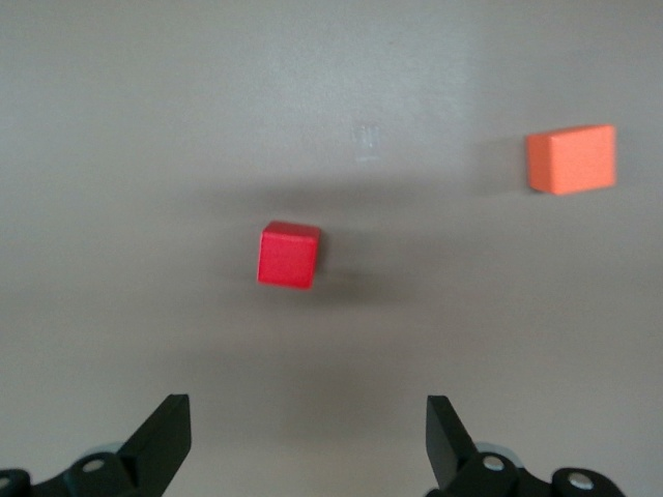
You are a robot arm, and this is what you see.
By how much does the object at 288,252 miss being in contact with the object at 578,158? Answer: Approx. 8in.
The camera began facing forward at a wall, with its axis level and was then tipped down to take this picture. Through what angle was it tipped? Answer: Approx. 74°.
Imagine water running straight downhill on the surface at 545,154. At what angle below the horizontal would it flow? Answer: Approx. 85°.
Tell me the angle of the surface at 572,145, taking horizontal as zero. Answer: Approx. 2°.
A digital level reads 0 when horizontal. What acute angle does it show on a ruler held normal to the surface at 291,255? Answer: Approx. 86°.
